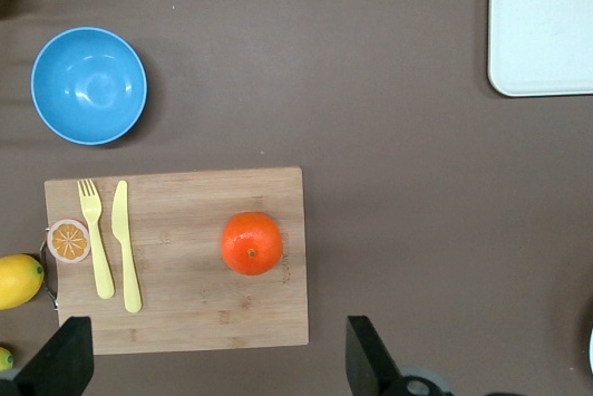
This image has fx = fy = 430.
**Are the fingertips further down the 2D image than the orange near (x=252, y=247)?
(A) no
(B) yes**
(B) yes

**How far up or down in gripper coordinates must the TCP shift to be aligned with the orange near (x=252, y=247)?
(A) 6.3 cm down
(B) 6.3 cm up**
(A) 6.3 cm down

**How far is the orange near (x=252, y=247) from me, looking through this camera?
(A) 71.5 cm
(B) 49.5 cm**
(B) 49.5 cm

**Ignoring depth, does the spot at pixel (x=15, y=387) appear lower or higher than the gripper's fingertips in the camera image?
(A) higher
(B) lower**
(B) lower

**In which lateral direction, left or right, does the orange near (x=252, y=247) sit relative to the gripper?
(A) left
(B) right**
(B) right

